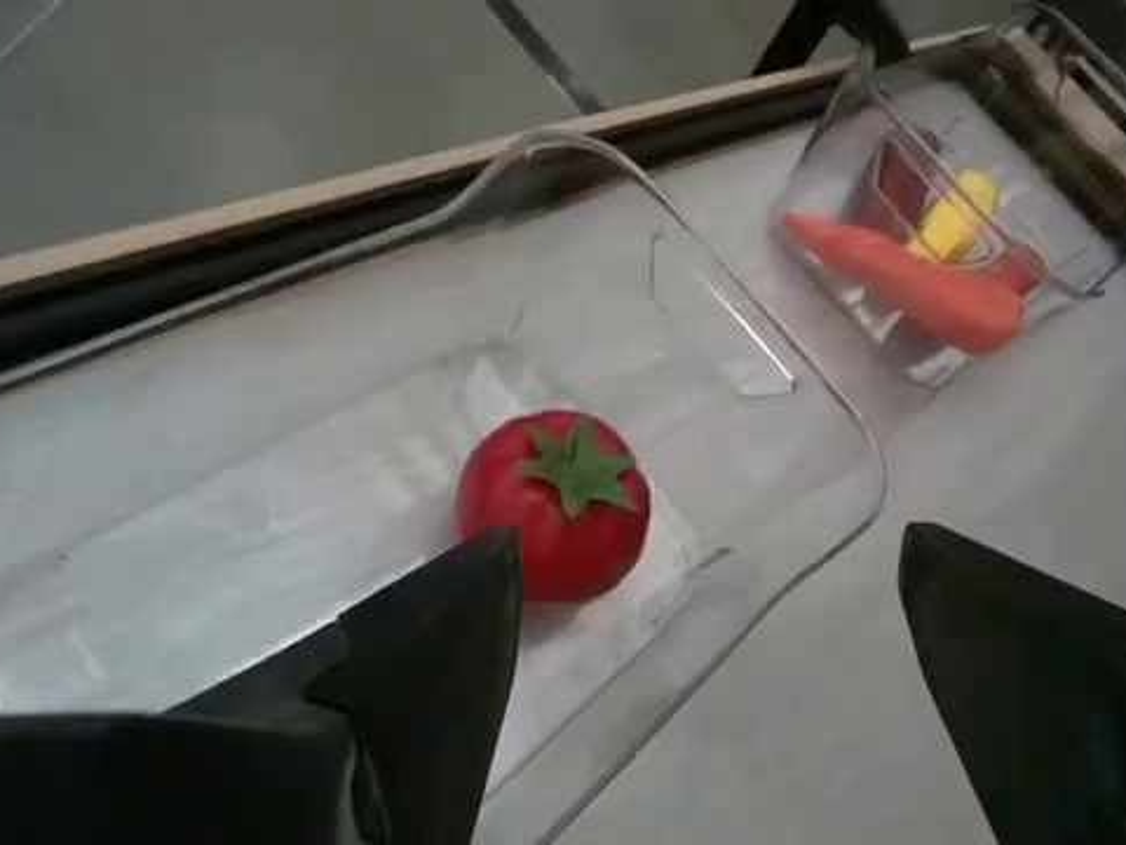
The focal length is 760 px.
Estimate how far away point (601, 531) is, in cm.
25.1
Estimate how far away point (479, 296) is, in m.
0.354
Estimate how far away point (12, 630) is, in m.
0.230
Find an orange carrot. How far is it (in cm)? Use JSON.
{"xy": [920, 264], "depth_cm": 41.9}
